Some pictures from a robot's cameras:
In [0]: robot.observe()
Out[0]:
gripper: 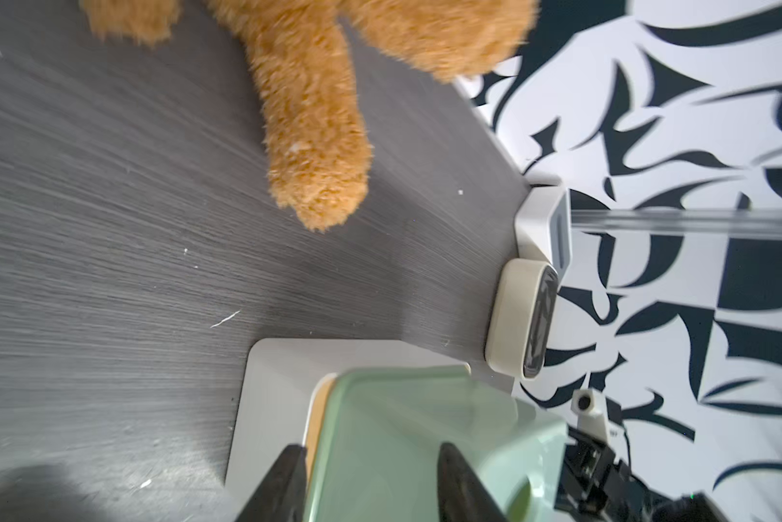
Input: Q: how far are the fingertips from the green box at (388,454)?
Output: 9.1 cm
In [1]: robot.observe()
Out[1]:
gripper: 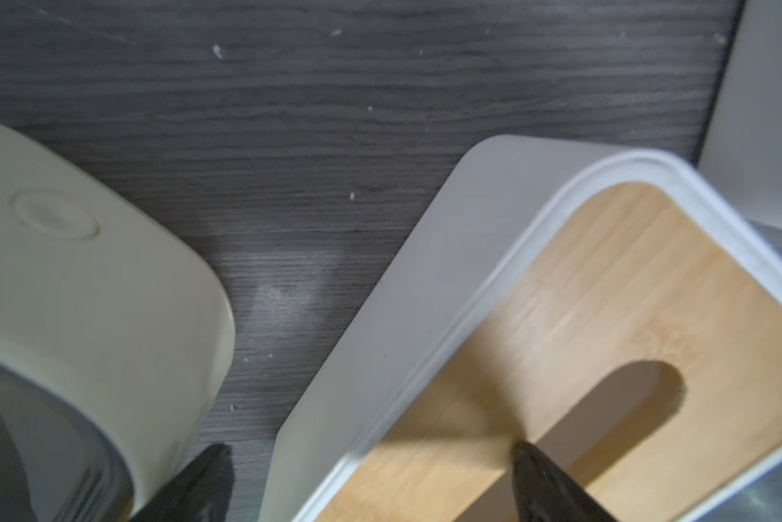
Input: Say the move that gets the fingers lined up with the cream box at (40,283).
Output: Left by 6.9 cm / up by 5.6 cm
